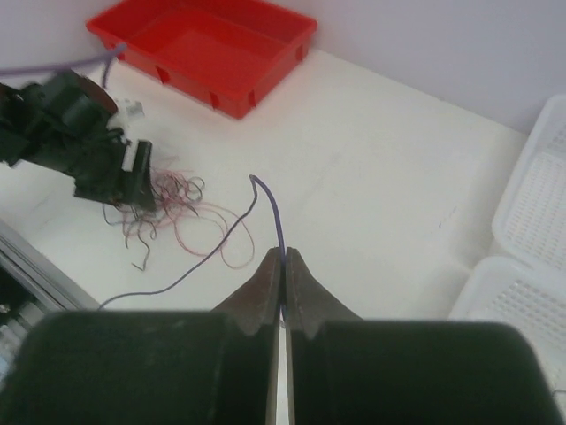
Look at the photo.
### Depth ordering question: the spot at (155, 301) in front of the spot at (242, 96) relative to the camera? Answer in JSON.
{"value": true}

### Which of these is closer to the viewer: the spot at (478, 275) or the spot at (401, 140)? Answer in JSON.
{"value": "spot at (478, 275)"}

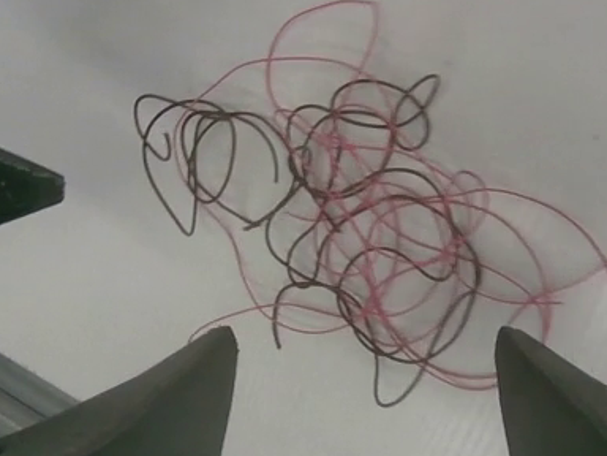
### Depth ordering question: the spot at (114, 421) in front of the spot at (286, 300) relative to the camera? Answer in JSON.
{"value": true}

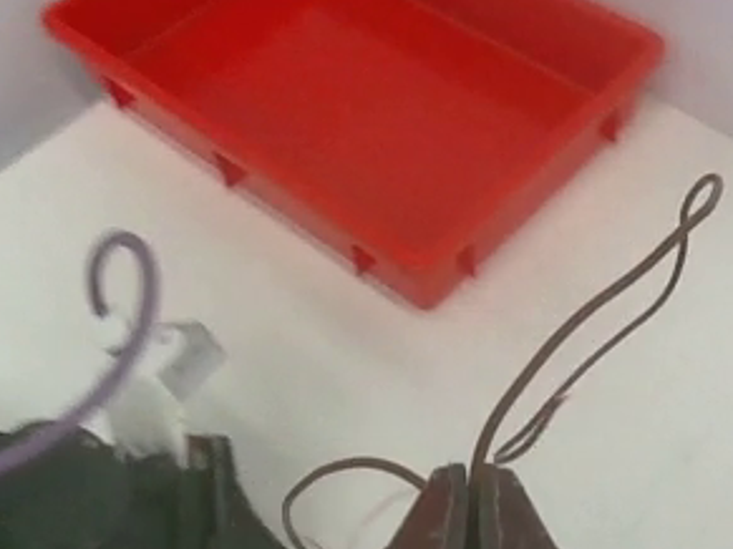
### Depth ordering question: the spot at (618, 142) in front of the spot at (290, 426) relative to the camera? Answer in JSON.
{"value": false}

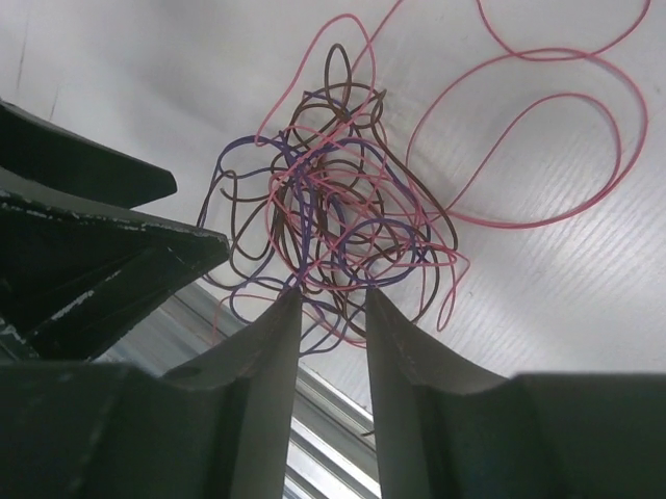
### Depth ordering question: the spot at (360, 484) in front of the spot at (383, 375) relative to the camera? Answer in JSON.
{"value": false}

